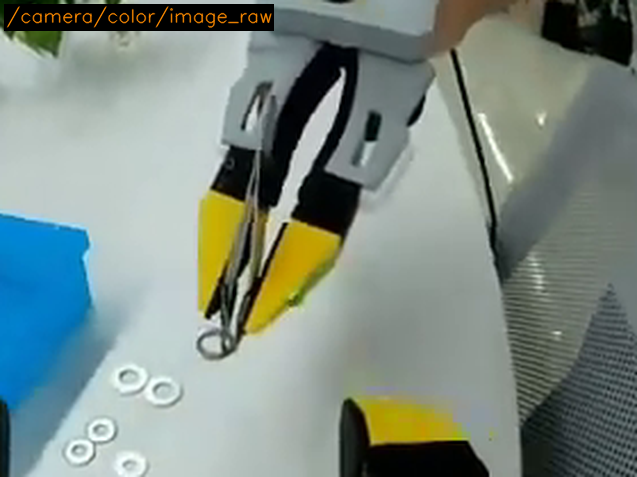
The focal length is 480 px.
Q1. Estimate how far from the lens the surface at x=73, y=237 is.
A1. 9.8 inches

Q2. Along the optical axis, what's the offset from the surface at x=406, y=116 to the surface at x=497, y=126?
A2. 104.2 inches

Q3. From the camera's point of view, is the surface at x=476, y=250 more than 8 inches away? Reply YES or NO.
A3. YES

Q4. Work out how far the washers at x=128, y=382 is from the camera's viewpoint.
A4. 9.2 inches

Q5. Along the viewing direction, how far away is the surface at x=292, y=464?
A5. 8.3 inches

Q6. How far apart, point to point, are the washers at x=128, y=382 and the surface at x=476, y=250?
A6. 10.2 inches

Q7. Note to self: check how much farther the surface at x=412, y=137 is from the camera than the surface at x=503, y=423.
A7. 10.7 inches

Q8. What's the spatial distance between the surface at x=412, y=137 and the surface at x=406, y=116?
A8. 13.1 inches

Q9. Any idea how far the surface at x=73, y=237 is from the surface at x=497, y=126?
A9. 116.9 inches

